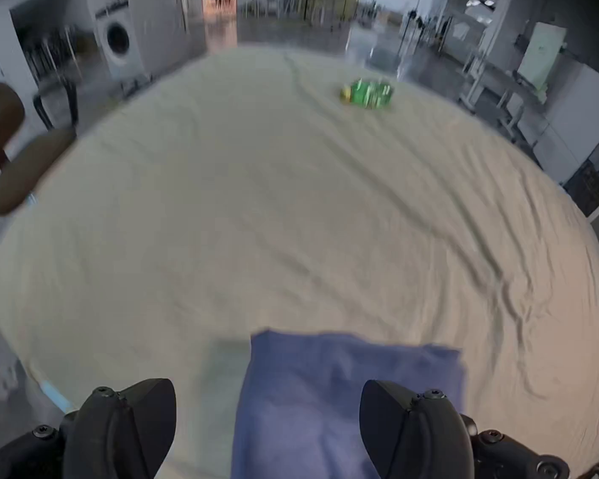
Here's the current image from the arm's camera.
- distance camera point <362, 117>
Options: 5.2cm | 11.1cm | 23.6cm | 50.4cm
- 50.4cm
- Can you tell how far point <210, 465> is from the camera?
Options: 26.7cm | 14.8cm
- 14.8cm
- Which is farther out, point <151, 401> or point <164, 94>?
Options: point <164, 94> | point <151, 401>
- point <164, 94>
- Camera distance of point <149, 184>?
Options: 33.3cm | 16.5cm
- 33.3cm
